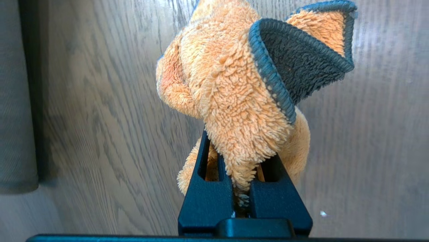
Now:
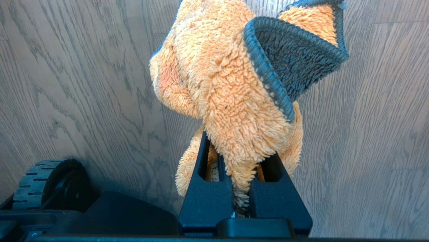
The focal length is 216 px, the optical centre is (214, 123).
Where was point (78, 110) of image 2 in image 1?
[150, 227]
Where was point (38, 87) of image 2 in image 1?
[119, 205]
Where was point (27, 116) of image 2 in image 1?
[109, 227]
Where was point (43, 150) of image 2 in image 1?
out of view
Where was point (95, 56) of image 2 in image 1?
[167, 184]
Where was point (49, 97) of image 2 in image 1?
[127, 214]
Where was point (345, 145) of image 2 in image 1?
out of view
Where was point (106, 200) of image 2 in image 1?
out of view
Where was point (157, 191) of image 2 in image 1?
out of view
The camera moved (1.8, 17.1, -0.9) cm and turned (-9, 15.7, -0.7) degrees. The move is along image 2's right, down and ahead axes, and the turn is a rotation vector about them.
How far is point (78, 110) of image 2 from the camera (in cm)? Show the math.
In image 1: (150, 227)
Lens distortion: small
Without the rotation = (150, 227) rotated by (9, -15.7, 0.7) degrees = (84, 197)
Parallax in y = 197 − 110 = 87 px
Pixels from centre = 197 − 123 = 74 px
Depth = (focal length × move down − pixels from centre × move ahead) ÷ parallax = (216 × 17.1 − 74 × (-0.9)) ÷ 87 = (3693.6 − (-66.6)) ÷ 87 = 3760.2 ÷ 87 = 43.2 cm
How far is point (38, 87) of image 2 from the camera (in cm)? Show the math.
In image 1: (119, 205)
Lens distortion: small
Without the rotation = (119, 205) rotated by (9, -15.7, 0.7) degrees = (43, 177)
Parallax in y = 177 − 87 = 90 px
Pixels from centre = 177 − 123 = 54 px
Depth = (focal length × move down − pixels from centre × move ahead) ÷ parallax = (216 × 17.1 − 54 × (-0.9)) ÷ 90 = (3693.6 − (-48.6)) ÷ 90 = 3742.2 ÷ 90 = 41.6 cm
